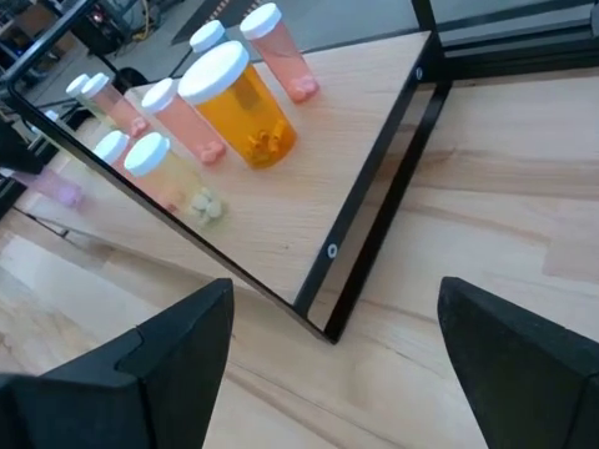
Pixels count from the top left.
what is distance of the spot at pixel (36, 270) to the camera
Seen from the camera, the spot at pixel (36, 270) lies at a depth of 40.0 cm.

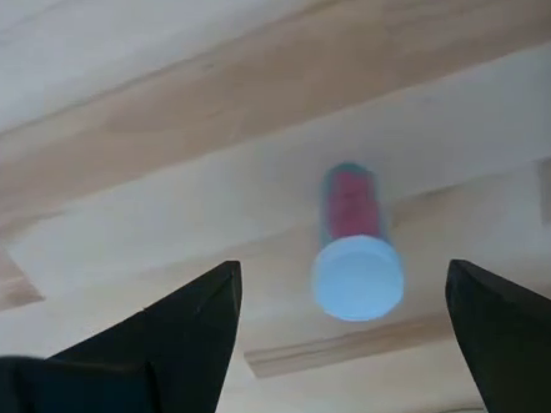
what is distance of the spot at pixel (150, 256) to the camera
Seen from the camera, the spot at pixel (150, 256) lies at a depth of 20.8 cm.

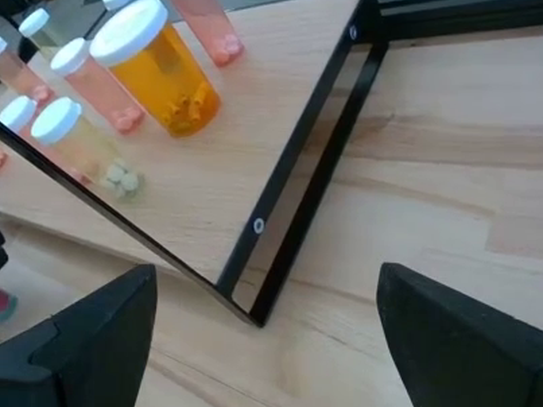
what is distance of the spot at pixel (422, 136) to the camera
Seen from the camera, the spot at pixel (422, 136) lies at a depth of 24.2 cm.

